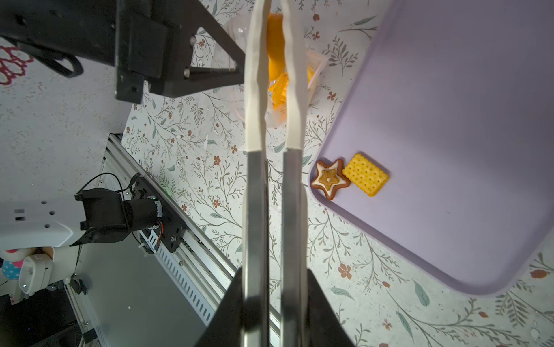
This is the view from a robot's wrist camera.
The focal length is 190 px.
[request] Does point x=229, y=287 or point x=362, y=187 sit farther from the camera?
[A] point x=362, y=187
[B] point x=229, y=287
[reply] [A] point x=362, y=187
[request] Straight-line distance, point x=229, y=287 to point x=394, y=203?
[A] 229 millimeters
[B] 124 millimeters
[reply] [A] 229 millimeters
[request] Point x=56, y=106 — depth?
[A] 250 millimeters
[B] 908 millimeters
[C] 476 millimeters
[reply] [C] 476 millimeters
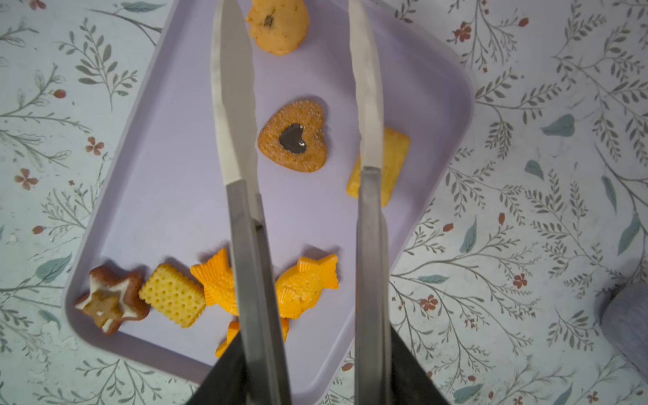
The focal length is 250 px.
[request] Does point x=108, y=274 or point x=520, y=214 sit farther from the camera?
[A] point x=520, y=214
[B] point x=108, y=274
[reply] [A] point x=520, y=214
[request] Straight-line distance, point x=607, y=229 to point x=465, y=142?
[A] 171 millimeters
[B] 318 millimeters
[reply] [A] 171 millimeters
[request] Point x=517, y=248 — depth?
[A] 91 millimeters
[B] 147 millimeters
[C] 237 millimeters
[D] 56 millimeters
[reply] [C] 237 millimeters
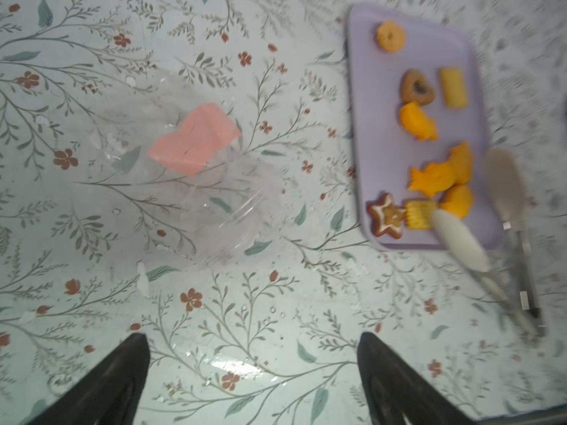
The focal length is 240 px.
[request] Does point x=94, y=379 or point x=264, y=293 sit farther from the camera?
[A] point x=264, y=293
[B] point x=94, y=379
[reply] [A] point x=264, y=293
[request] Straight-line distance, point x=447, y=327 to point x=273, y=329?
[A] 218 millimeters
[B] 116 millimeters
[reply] [A] 218 millimeters
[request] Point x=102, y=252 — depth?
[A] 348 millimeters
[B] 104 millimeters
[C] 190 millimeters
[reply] [C] 190 millimeters
